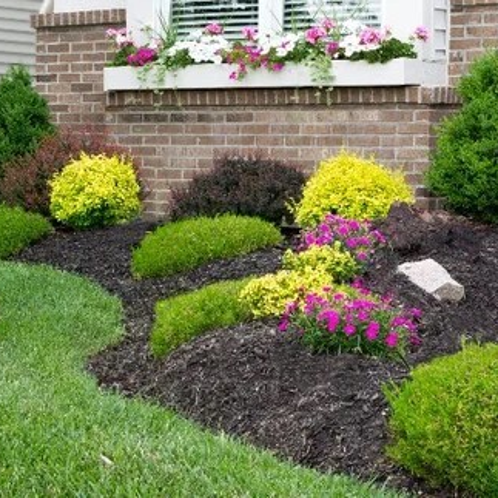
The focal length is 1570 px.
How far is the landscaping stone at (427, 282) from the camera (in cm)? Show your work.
Opposite edges: (407, 262), (460, 300)
Real size ~ 31.4 cm
Apparent size = sqrt((460 - 407)**2 + (300 - 262)**2) = 65 px
Distance from the camera = focal length * real size / apparent size = 1570 * 31.4 / 65 = 758.4 cm
